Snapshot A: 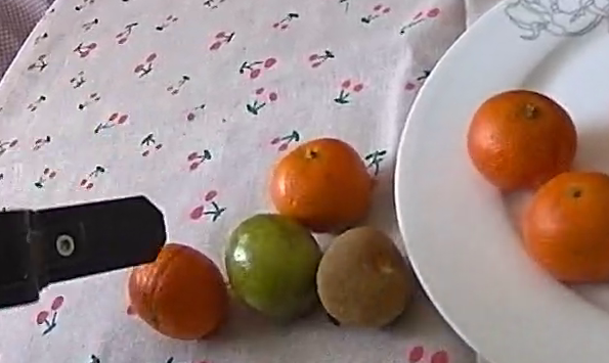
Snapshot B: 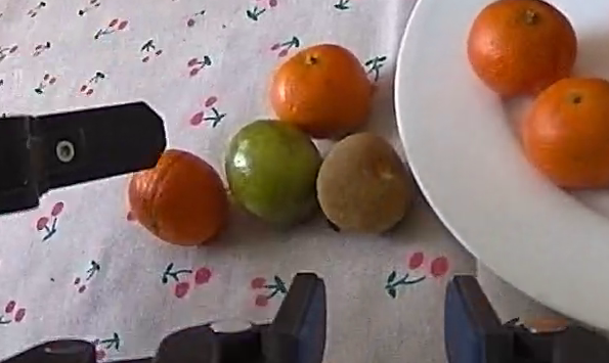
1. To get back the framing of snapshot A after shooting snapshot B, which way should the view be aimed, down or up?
up
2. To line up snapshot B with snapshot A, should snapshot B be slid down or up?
down
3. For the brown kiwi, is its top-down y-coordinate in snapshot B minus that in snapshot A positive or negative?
negative
